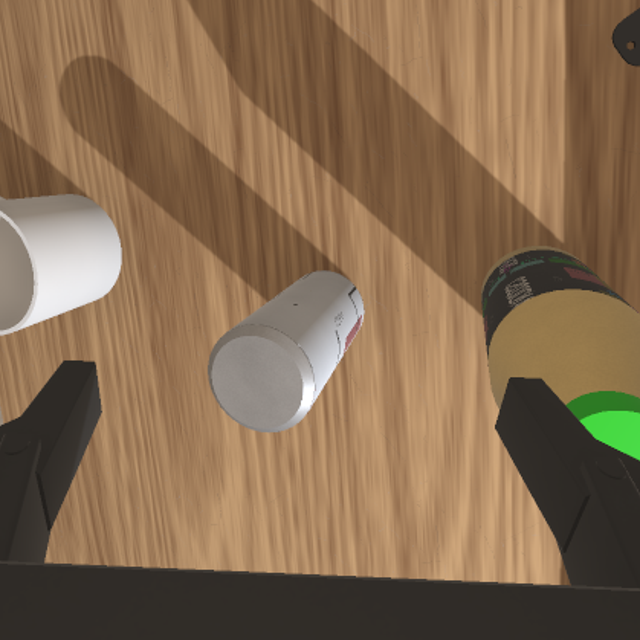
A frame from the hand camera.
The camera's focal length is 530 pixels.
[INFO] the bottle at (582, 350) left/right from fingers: 95 millimeters to the right.
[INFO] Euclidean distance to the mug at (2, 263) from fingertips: 358 millimeters.
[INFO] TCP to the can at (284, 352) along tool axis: 93 millimeters.
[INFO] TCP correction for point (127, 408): 125 millimeters to the left, 218 millimeters down.
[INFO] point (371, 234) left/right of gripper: Right.
